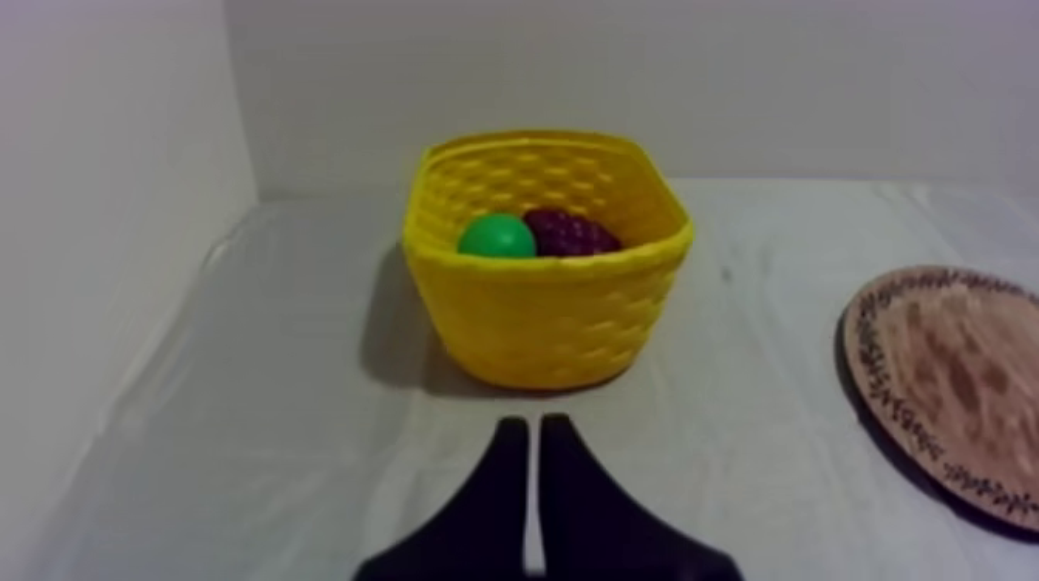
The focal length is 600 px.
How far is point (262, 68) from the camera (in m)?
0.62
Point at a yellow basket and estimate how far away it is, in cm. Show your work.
Position in the image: (543, 319)
Opposite edges: (407, 260), (681, 260)
Size in the image = 681 - 407 = 274 px
True size ≈ 16.5 cm
Distance from the camera = focal length * true size / size in the image = 600 * 16.5 / 274 = 36.1 cm
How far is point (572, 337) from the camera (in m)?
0.37
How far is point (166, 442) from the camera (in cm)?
37.6
